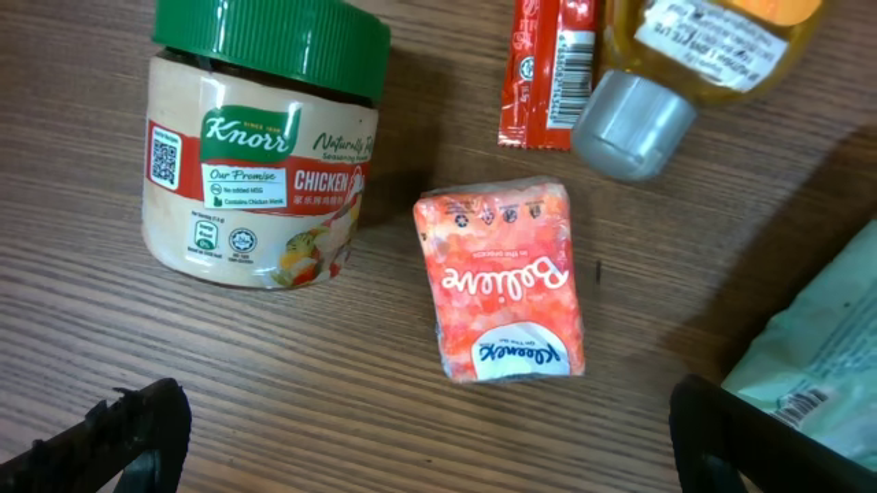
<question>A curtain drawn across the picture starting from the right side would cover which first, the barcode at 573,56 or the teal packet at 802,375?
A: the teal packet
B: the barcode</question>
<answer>A</answer>
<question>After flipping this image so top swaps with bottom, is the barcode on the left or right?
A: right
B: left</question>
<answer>A</answer>
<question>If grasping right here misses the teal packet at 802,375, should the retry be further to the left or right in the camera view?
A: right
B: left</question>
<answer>A</answer>
